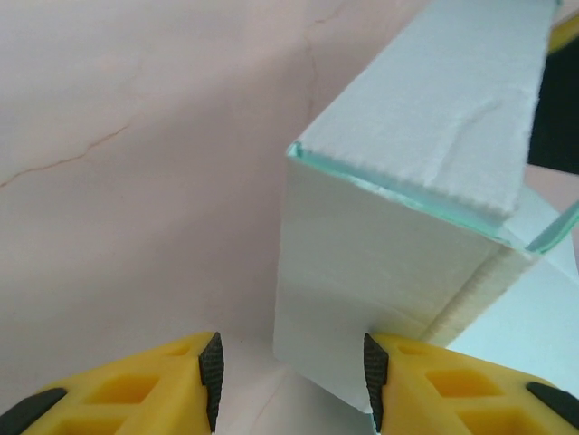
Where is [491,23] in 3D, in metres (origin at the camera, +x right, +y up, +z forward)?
(0.063, 0.060, 0.110)

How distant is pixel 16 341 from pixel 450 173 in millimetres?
176

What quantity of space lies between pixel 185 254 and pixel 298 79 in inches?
6.17

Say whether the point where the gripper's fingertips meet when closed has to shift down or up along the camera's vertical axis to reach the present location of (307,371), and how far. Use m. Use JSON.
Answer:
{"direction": "down", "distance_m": 0.025}

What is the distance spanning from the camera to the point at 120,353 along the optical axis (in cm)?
15.5

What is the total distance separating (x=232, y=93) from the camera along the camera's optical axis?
23.9cm

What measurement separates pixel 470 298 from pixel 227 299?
0.128 meters

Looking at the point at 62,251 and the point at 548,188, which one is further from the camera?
the point at 548,188

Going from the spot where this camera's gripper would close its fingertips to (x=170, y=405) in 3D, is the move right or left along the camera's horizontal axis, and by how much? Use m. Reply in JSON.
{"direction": "left", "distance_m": 0.022}

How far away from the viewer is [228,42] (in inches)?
10.24

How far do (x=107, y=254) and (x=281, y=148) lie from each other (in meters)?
0.119

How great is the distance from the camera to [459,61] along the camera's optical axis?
0.310 ft

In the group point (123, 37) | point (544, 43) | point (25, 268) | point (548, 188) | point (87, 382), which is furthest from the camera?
point (548, 188)

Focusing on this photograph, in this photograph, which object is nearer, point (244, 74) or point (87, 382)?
point (87, 382)

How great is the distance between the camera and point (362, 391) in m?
0.128

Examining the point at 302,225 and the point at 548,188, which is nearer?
the point at 302,225

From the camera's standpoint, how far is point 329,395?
169mm

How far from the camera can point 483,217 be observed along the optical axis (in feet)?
0.203

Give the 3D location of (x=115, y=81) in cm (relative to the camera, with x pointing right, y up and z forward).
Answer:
(-10.8, 8.4, 21.9)

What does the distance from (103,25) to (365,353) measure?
0.261 m

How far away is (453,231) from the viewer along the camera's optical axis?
0.063 m

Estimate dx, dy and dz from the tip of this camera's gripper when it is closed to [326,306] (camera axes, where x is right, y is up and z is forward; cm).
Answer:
(0.8, 1.0, 0.6)

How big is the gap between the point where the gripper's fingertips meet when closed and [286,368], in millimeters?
85

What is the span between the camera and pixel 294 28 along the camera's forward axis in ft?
0.945

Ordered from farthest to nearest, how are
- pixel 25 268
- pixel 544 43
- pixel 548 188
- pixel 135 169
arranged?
pixel 548 188 > pixel 135 169 > pixel 25 268 > pixel 544 43

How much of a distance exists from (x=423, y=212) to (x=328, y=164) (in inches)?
0.77

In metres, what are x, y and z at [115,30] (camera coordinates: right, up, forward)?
(-0.118, 0.126, 0.237)
